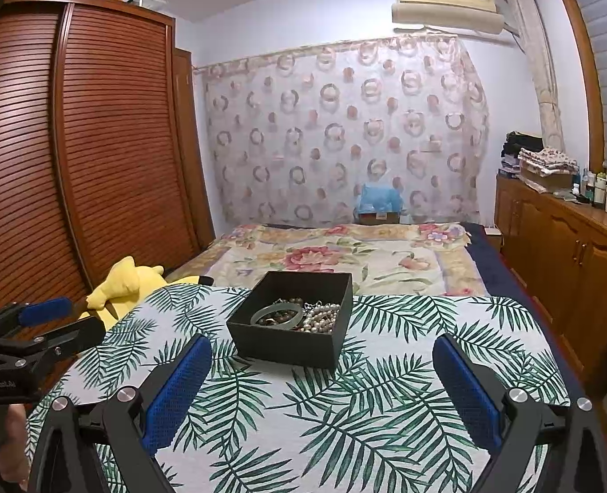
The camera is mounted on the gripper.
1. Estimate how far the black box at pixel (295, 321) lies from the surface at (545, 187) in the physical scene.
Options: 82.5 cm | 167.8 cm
167.8 cm
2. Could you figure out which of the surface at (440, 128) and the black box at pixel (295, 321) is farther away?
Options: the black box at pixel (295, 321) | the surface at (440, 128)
the surface at (440, 128)
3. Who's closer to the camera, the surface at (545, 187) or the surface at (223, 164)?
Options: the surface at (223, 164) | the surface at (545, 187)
the surface at (545, 187)
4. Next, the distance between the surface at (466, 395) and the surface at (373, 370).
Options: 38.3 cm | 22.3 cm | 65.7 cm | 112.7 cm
22.3 cm
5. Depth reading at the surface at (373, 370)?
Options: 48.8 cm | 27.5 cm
27.5 cm
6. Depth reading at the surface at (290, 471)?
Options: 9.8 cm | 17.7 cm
17.7 cm
